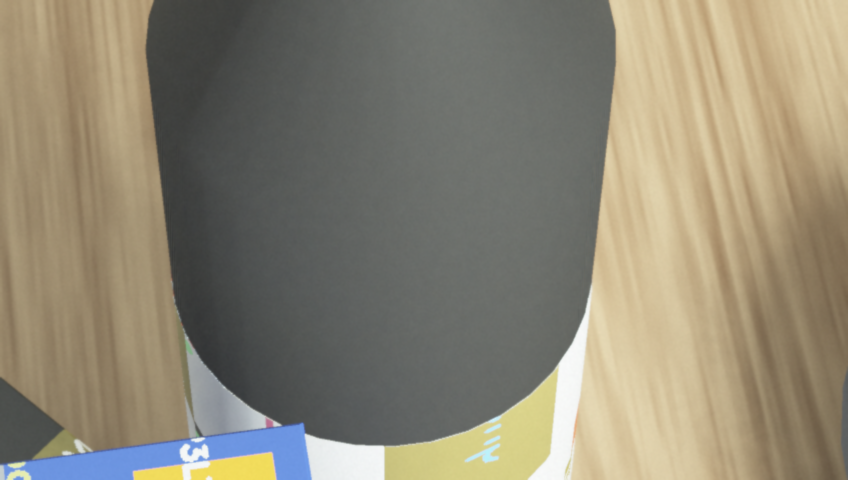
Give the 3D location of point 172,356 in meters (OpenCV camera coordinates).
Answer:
(-0.067, 0.031, 0.780)

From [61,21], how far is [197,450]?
1.050 ft

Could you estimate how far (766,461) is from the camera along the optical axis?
2.510 ft

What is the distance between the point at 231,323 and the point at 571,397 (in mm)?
91

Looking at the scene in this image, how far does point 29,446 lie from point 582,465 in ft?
0.470

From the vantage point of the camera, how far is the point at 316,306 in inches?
21.56

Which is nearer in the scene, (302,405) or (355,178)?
(355,178)

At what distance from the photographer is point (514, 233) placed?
21.16 inches

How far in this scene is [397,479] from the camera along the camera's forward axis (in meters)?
0.602

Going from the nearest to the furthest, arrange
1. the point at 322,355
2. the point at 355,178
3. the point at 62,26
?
the point at 355,178, the point at 322,355, the point at 62,26

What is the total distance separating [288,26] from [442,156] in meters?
0.036

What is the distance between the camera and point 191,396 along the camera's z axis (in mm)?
626

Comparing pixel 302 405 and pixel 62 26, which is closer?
pixel 302 405

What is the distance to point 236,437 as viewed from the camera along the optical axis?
54.5 cm

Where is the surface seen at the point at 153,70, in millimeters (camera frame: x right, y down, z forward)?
(-50, -31, 542)

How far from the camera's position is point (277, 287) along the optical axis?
21.54 inches

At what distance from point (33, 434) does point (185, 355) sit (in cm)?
13.1

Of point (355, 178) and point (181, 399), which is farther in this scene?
point (181, 399)

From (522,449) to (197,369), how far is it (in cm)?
7.0

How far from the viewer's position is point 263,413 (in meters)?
0.593

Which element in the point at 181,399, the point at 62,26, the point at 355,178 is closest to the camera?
the point at 355,178

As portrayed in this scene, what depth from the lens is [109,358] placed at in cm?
78.0

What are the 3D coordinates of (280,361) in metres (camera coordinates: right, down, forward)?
(-0.028, 0.024, 0.570)
